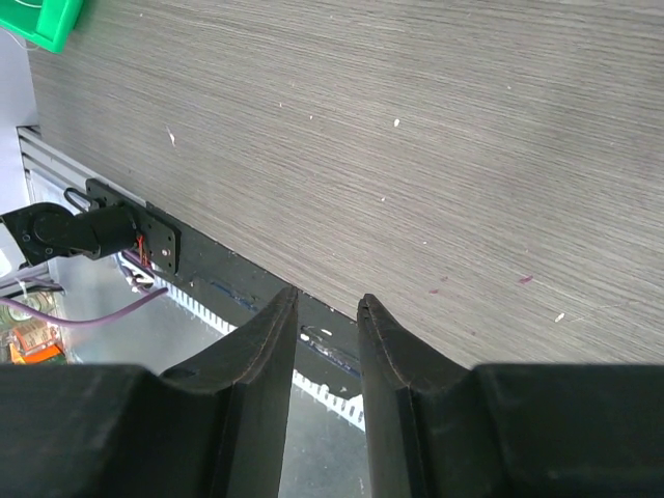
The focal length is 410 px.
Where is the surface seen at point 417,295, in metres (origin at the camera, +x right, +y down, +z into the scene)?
(0.072, 0.040, 0.349)

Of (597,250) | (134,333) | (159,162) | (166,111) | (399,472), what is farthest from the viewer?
(134,333)

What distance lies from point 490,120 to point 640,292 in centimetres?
14.6

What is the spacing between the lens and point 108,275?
2.145 ft

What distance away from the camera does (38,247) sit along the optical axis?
0.444 m

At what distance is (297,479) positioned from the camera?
541 millimetres

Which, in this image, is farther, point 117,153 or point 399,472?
point 117,153

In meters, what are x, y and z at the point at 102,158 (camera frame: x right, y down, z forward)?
(-0.320, -0.125, 0.558)

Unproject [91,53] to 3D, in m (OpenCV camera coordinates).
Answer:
(-0.297, -0.240, 0.493)

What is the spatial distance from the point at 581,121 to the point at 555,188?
43 millimetres

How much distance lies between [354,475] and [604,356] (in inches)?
12.48

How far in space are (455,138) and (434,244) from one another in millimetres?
84

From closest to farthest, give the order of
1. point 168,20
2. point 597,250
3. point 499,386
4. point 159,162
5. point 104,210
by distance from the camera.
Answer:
1. point 499,386
2. point 597,250
3. point 168,20
4. point 159,162
5. point 104,210

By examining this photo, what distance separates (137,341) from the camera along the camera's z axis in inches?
26.59

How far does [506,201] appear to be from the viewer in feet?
0.930

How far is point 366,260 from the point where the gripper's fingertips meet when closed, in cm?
22.0

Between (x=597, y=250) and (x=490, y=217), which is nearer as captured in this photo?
(x=597, y=250)

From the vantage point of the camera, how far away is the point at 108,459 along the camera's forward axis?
31 mm

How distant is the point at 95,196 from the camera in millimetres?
584

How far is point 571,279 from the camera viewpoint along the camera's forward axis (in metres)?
0.276

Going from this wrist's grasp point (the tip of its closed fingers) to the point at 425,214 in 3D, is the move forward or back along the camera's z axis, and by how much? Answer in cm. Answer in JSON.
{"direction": "forward", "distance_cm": 17.1}

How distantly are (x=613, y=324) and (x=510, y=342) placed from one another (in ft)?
0.233

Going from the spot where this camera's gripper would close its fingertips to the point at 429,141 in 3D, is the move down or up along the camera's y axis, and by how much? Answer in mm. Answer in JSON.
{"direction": "up", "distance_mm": 97}

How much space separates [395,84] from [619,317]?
22.4 centimetres

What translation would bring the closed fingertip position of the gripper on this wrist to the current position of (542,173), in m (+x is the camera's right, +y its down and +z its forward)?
(0.140, -0.067, 0.116)

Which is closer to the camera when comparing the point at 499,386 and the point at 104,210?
the point at 499,386

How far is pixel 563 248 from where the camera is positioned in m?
0.272
